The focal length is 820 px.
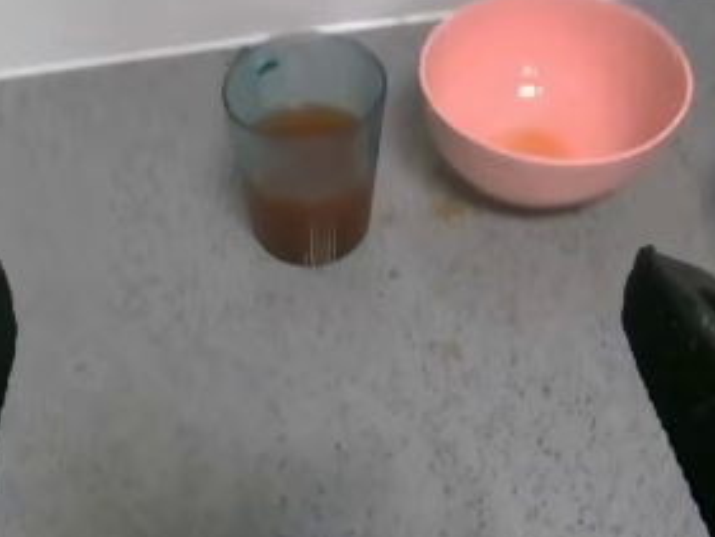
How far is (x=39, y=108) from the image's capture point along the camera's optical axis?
1.896 feet

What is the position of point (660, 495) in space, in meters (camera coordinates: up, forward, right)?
(-0.109, 0.407, 0.143)

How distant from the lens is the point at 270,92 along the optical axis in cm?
46.8

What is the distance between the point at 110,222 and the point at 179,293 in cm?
7.6

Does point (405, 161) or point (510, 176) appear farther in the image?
point (405, 161)

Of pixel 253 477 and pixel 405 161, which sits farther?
pixel 405 161

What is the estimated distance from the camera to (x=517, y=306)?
474 millimetres

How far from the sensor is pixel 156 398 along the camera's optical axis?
43.4 centimetres

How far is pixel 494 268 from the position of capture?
0.49 meters

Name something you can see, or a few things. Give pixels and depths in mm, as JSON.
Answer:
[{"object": "cup", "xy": [309, 143], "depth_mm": 399}, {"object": "bowl", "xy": [553, 97], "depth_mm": 549}]

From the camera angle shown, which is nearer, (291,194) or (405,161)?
(291,194)

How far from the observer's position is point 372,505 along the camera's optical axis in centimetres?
40.0

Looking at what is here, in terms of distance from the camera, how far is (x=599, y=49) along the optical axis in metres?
0.53

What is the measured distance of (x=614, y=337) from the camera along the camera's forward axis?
0.46 metres

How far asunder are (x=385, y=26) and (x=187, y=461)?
36.8cm

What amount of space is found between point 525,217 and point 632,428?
14.5 cm

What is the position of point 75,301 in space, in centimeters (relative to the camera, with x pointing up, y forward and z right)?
(-2.0, 47.3, -16.9)

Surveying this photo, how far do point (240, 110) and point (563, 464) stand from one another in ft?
0.81
